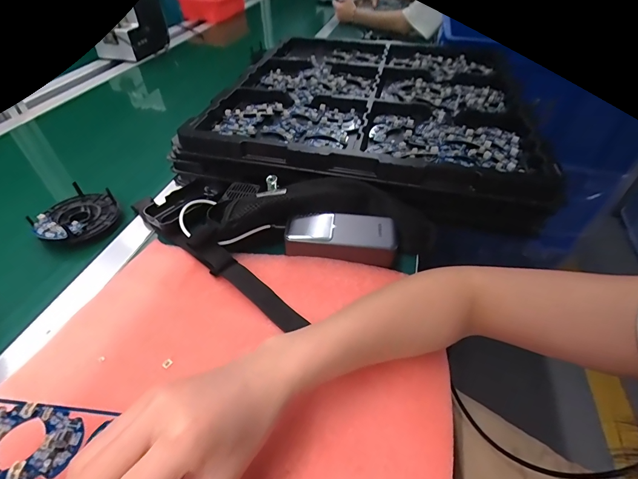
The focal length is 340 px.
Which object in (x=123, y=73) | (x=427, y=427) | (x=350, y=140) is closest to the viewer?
(x=427, y=427)

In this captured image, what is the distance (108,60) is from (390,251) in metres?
1.06

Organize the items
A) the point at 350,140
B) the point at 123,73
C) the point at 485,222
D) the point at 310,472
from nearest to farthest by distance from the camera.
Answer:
the point at 310,472, the point at 485,222, the point at 350,140, the point at 123,73

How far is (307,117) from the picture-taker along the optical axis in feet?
1.83

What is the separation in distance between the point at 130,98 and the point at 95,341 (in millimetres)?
983

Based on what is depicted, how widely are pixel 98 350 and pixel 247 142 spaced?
293mm

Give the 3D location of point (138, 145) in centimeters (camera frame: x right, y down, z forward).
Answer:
(-62.6, -32.4, 117.9)

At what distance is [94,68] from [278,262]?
985 millimetres

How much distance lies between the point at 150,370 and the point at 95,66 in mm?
1039

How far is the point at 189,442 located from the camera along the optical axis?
16.7cm

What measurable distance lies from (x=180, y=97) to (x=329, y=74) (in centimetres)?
71.0

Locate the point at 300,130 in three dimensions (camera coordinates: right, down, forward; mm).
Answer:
(-28, -165, 516)

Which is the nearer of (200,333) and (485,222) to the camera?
(200,333)

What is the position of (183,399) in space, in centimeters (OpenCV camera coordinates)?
(-7.2, 8.5, 18.2)

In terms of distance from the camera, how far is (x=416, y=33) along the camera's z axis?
4.511ft

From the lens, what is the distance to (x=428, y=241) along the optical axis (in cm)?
45.5

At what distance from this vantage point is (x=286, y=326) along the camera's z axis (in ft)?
1.14

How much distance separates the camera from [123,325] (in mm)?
352

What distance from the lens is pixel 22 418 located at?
239mm

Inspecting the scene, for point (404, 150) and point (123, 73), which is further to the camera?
point (123, 73)

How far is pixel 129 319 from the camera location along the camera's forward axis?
0.36 m

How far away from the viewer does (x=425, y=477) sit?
26.4 cm
